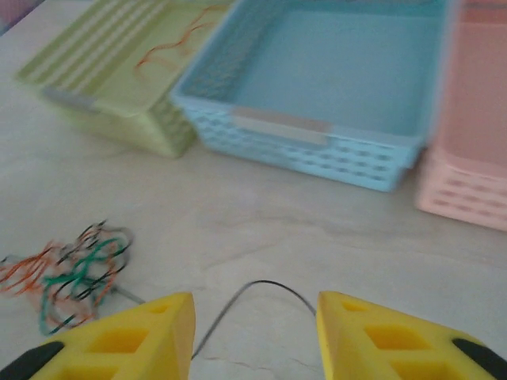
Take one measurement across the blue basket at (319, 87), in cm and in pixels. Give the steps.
True size ≈ 20.7 cm
Edges: (196, 57), (438, 99)
Size in the image = √((438 − 196)² + (99 − 57)²) = 246 px
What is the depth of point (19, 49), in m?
0.562
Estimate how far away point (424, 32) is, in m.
0.367
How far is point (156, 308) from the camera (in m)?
0.080
